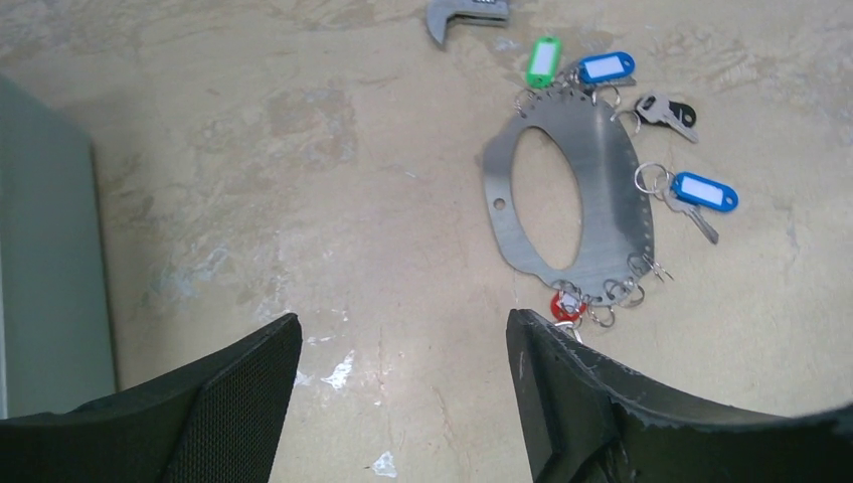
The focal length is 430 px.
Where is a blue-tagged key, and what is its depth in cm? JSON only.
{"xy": [697, 190], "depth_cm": 31.9}
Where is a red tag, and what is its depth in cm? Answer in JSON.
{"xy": [563, 316], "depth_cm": 31.0}
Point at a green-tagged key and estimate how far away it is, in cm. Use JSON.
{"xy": [549, 47], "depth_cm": 35.6}
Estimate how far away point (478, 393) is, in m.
0.304
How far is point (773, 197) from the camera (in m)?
0.318
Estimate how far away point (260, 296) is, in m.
0.332
